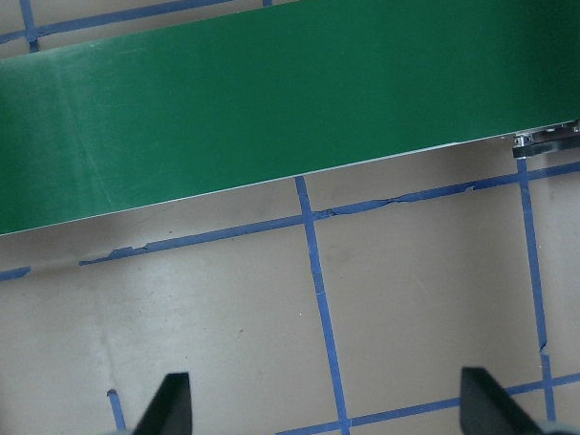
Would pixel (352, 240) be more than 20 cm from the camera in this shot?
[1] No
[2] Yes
2
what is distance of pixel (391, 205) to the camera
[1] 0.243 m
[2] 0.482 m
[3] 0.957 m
2
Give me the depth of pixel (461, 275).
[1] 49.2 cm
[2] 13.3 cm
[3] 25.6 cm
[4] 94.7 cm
1
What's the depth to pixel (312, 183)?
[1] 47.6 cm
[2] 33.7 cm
1
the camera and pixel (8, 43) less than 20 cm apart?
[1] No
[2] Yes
1
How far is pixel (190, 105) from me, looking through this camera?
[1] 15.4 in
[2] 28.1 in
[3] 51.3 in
1
